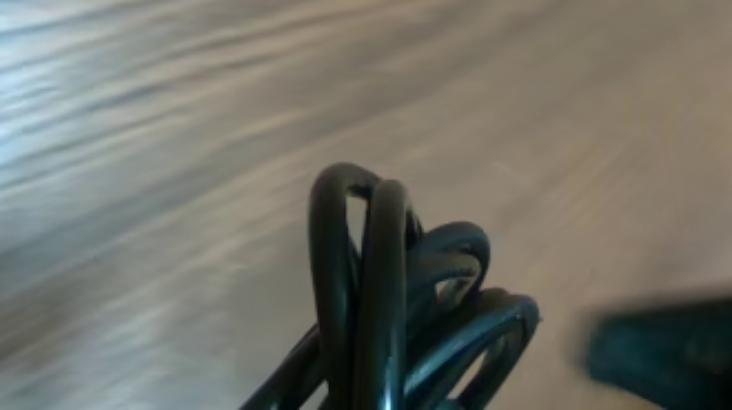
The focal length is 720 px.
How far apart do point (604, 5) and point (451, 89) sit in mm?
139

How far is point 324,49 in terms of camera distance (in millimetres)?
311

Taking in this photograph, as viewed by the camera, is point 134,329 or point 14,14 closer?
point 14,14

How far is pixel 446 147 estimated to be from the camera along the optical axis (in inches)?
13.97

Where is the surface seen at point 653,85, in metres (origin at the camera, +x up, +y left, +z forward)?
(0.077, -0.185, 0.460)

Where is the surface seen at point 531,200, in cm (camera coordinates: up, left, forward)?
(0.2, -9.0, 39.2)

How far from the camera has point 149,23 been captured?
26.5cm

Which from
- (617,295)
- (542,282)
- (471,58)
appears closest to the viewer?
(471,58)

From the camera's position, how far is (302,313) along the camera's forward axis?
1.006 ft

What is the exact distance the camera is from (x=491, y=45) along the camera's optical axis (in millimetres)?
372

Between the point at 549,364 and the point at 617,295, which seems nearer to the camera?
the point at 549,364

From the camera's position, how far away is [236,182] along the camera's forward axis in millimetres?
287

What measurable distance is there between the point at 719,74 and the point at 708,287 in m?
0.152

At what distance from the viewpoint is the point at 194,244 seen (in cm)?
27.7

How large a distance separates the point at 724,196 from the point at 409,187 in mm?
298

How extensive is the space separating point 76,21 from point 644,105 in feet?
1.132

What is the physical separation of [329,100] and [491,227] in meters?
0.116

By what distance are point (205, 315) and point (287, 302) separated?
1.45 inches

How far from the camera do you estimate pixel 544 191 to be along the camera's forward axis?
1.309ft

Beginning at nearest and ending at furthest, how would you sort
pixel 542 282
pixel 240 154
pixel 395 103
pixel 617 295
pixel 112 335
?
pixel 112 335 → pixel 240 154 → pixel 395 103 → pixel 542 282 → pixel 617 295

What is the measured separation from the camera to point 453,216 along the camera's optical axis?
14.08 inches

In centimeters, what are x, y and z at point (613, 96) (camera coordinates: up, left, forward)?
(6.6, -15.0, 43.4)

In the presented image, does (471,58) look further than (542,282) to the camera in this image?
No
